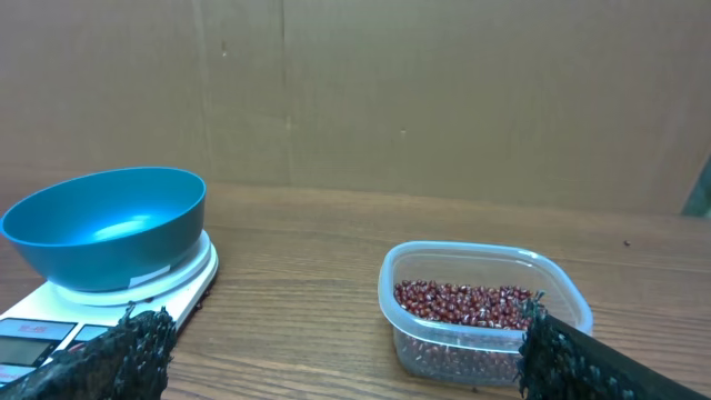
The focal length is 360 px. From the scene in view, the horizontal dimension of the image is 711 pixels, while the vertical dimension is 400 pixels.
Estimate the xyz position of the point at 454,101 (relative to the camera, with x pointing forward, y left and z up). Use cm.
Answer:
(55.8, -15.9, 14.9)

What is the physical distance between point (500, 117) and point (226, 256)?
1.470 feet

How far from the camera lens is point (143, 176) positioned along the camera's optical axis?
416 mm

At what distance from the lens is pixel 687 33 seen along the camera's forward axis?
48.4cm

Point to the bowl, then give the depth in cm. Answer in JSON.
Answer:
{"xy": [106, 223], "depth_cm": 40.2}

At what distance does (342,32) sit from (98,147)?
498mm

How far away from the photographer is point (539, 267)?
323 mm

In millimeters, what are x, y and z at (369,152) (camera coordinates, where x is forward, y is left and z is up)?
(607, -29, 76)

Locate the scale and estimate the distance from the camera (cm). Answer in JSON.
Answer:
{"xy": [33, 323], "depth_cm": 30.7}

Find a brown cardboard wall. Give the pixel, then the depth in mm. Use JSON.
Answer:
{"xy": [444, 101], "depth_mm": 560}

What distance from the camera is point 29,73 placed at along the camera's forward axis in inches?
24.42

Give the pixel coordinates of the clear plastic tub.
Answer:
[467, 355]

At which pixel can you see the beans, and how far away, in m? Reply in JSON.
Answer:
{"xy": [461, 300], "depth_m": 0.318}

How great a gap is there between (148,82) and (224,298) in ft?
1.411

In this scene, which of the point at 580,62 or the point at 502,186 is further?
the point at 502,186

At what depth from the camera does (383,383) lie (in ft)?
0.943

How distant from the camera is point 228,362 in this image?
302 millimetres

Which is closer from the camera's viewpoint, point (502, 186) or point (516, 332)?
point (516, 332)

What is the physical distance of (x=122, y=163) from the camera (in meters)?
0.673

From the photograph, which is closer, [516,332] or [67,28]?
[516,332]

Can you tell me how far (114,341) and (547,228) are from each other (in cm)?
56.7

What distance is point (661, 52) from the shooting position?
0.496 m
